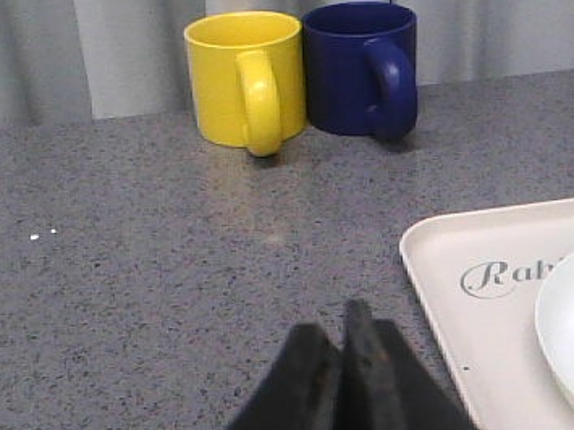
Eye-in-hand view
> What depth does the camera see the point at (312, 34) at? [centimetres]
58.5 cm from the camera.
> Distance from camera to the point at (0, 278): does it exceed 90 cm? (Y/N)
N
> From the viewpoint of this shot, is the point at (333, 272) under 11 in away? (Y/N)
N
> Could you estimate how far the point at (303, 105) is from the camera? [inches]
Around 24.4 in.
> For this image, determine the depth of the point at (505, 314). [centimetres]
Its depth is about 40.5 cm.
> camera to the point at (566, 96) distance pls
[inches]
Close to 25.1 in.
